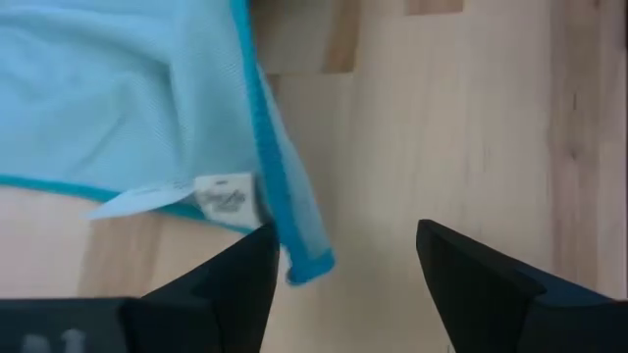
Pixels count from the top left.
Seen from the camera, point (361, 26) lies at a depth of 14 cm.
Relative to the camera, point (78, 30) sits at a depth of 19 cm.
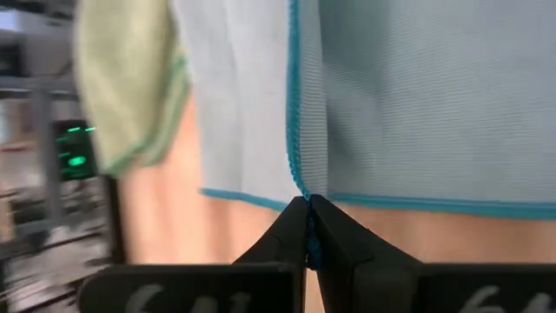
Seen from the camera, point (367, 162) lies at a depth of 13 cm.
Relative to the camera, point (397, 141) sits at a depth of 13 cm.
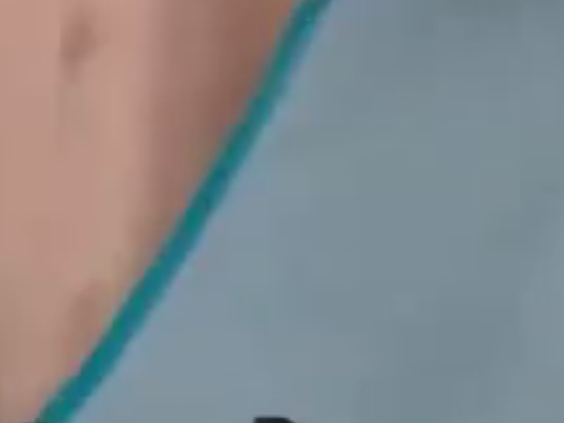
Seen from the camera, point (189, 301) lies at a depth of 19 cm.
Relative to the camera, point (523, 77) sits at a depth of 22 cm.
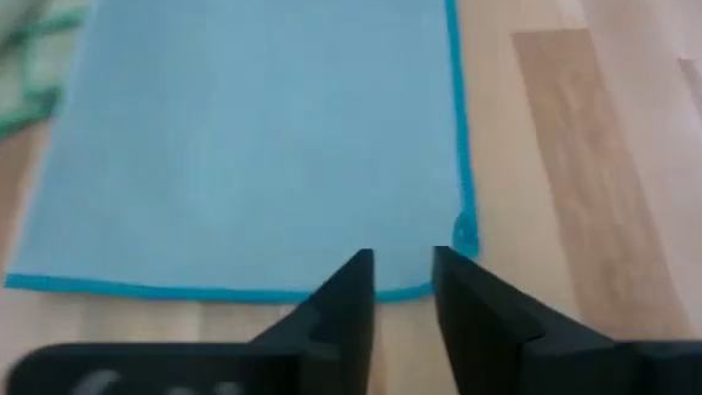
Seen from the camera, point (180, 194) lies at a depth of 20 cm.
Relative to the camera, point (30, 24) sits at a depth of 22 cm.
